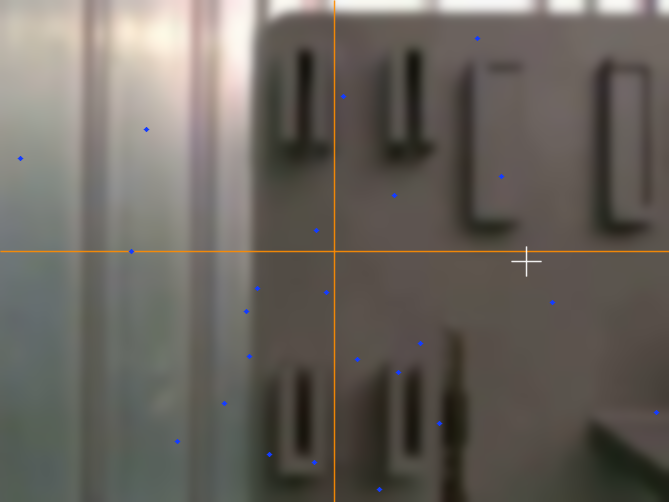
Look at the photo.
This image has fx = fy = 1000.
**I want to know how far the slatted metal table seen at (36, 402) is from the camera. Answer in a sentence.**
The slatted metal table seen at (36, 402) sits 36.1 centimetres from the camera.

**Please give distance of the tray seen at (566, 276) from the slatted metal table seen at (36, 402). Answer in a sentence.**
Taking depth into account, the tray seen at (566, 276) and the slatted metal table seen at (36, 402) are 19.3 centimetres apart.

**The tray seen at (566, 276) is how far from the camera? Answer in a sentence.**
The tray seen at (566, 276) is at a depth of 34.6 centimetres.

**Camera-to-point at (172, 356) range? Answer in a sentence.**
The camera is separated from the point at (172, 356) by 35.8 centimetres.

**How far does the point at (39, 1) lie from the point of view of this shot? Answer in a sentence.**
The estimated depth of the point at (39, 1) from the camera is 36.4 centimetres.

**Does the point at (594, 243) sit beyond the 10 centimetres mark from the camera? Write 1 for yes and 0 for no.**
1

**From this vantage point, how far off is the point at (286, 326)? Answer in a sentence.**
The z-distance from the camera to the point at (286, 326) is 35.2 centimetres.

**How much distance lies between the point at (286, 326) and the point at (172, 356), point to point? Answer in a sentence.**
The point at (286, 326) and the point at (172, 356) are 4.2 centimetres apart.

